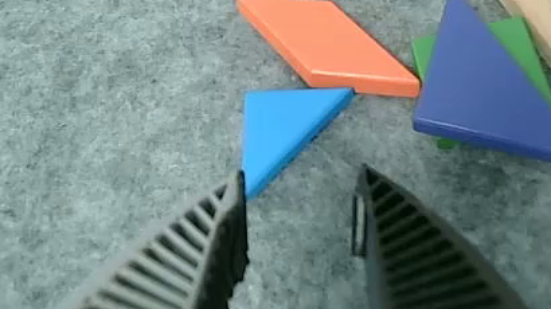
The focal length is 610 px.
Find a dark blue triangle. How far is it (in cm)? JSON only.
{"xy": [487, 94], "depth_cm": 16.3}
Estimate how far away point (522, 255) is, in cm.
15.9
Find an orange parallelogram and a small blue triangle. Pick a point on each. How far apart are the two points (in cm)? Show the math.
Orange parallelogram: pixel (325, 43), depth ≈ 18.7 cm
Small blue triangle: pixel (282, 130), depth ≈ 17.8 cm
Difference in the image plane ≈ 2.9 cm
Depth difference = 18.7 - 17.8 = 0.9 cm
Distance = √(difference in the image plane² + depth difference²) = √(2.9² + 0.9²) = 3.0 cm
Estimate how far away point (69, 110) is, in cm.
19.2
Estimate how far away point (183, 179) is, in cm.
17.7
